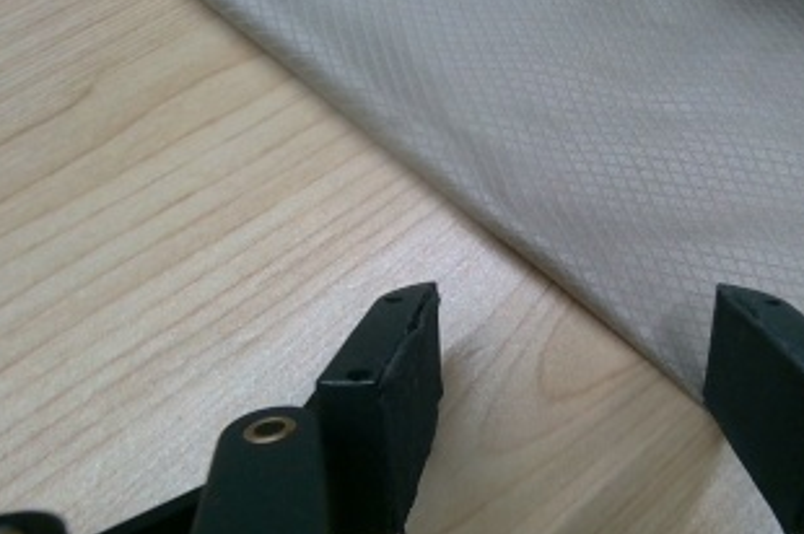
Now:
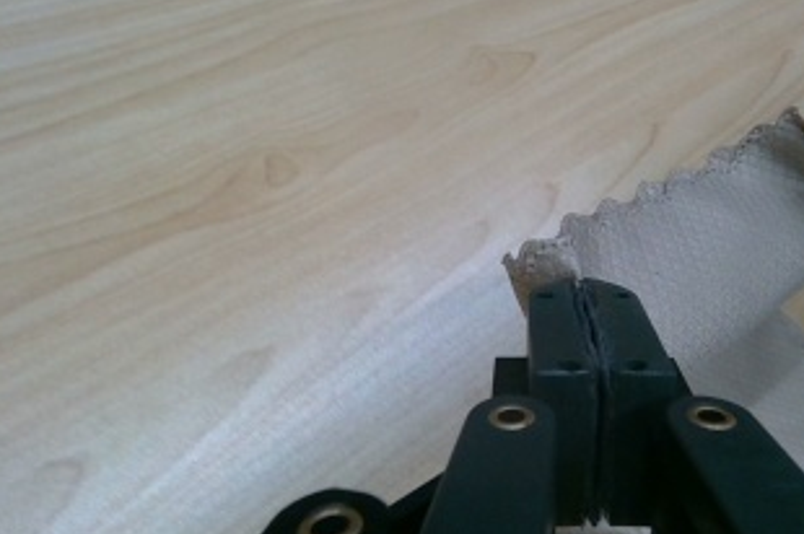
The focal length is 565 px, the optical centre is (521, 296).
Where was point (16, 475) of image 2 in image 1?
out of view
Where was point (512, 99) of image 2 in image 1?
out of view
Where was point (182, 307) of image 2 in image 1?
out of view
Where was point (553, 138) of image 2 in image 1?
out of view
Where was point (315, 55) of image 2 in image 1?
out of view
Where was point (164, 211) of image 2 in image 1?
out of view
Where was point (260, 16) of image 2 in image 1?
out of view
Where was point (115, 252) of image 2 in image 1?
out of view
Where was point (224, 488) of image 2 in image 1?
out of view
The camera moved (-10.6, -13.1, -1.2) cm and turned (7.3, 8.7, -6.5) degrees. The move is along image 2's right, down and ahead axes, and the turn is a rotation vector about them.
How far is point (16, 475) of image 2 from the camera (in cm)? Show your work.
In image 1: out of view, so can't triangulate
Estimated depth ≈ 13.6 cm
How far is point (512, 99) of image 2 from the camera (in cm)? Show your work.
In image 1: out of view, so can't triangulate
Estimated depth ≈ 23.7 cm
